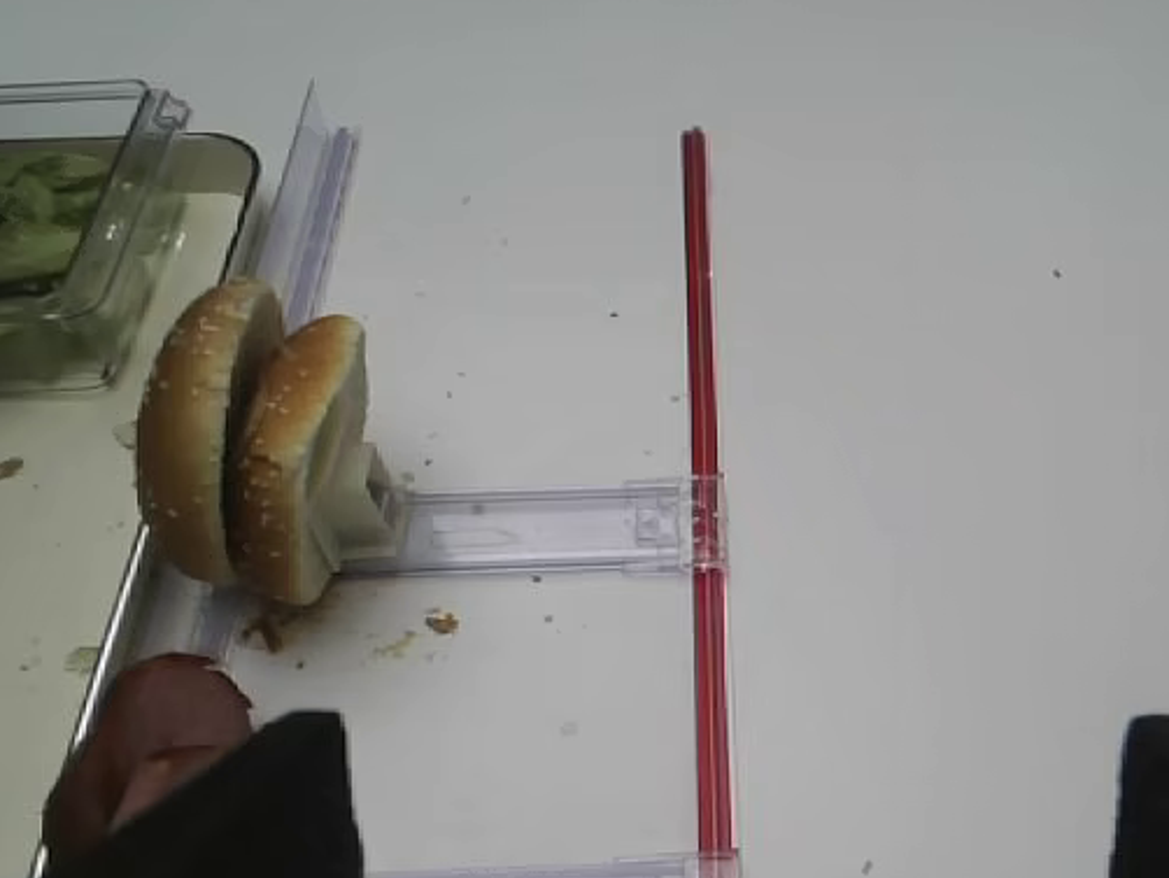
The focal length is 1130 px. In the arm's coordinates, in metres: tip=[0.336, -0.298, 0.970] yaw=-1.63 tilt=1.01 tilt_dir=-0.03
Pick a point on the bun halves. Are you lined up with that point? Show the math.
Bun halves: pixel (257, 450)
Going straight down, the gripper lands: below the picture
Gap right in the picture ≈ -0.122 m
Gap up in the picture ≈ 0.131 m
Picture right, in the arm's axes = (cos(yaw), sin(yaw)) = (cos(-1.63), sin(-1.63)) = (-0.059, -0.998)
Picture up, in the arm's axes = (-sin(yaw), cos(yaw)) = (0.998, -0.059)
Move = gap right * picture right + gap up * picture up = -0.122 * (-0.059, -0.998) + 0.131 * (0.998, -0.059) = (0.138, 0.114) m
Target = tip + move = (0.336, -0.298) + (0.138, 0.114) = (0.474, -0.184) m
Length of the move = sqrt(0.138^2 + 0.114^2) = 0.179 m
Lined up (within 0.02 m)? 0.179 >= 0.02, so no
